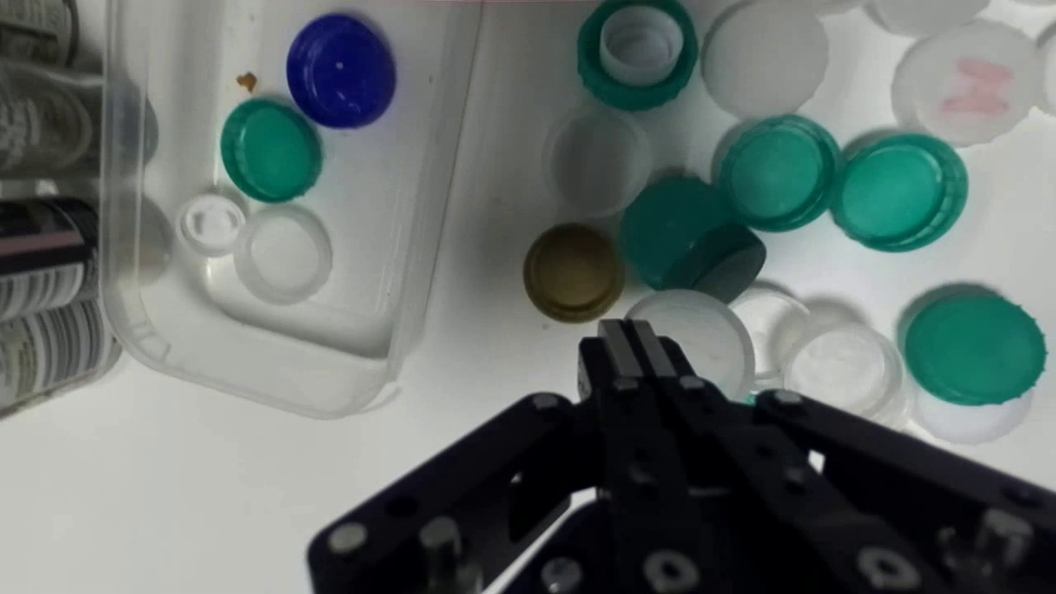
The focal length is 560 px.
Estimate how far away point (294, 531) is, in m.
0.29
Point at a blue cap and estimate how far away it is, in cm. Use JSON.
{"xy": [340, 71], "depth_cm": 21.9}
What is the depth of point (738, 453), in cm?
9.5
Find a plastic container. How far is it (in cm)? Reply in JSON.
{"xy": [367, 215], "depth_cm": 23.9}
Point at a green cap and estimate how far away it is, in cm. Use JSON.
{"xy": [976, 348], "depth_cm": 19.9}
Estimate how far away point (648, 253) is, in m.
0.20
